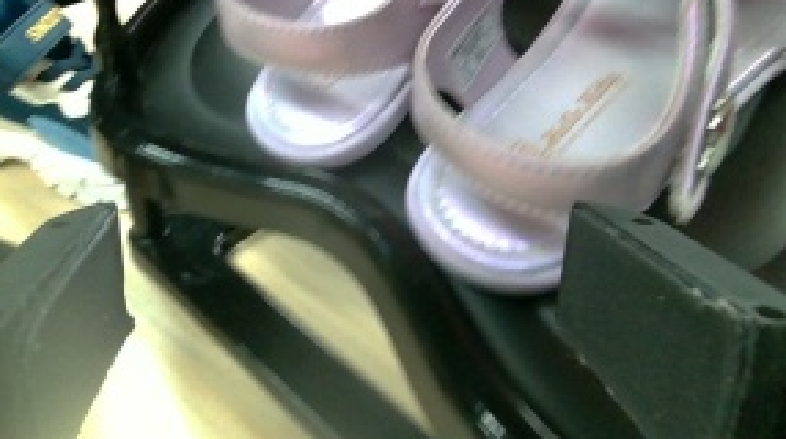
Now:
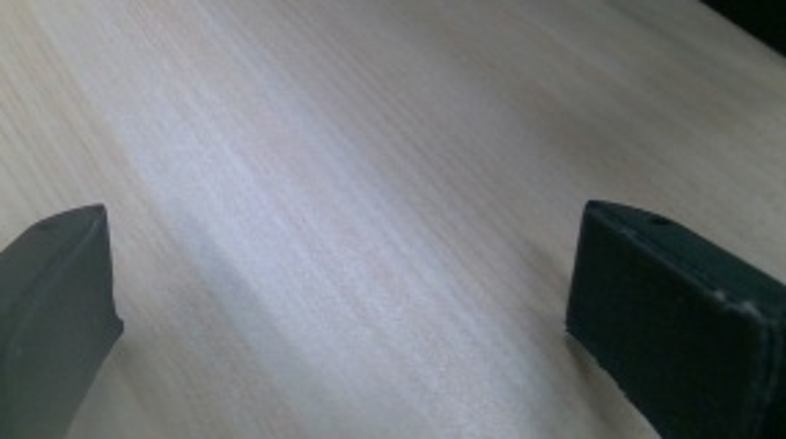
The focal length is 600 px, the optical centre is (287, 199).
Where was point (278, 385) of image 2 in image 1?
out of view
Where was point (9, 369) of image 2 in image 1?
on the gripper
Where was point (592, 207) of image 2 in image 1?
on the gripper
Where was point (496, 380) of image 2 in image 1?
out of view
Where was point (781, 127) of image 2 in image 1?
out of view
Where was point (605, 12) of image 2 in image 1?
out of view
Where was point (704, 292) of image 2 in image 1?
on the gripper
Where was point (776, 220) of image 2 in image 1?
out of view
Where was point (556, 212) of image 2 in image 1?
out of view
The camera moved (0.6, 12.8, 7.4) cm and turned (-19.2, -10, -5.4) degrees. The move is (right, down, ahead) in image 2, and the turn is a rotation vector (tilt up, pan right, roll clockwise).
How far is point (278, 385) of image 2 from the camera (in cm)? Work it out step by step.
Same point in image 1: out of view, so can't triangulate
Depth by eye ~ 10.1 cm
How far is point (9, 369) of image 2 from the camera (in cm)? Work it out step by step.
Same point in image 1: it moves with the camera, so can't triangulate
Depth by eye ~ 6.1 cm
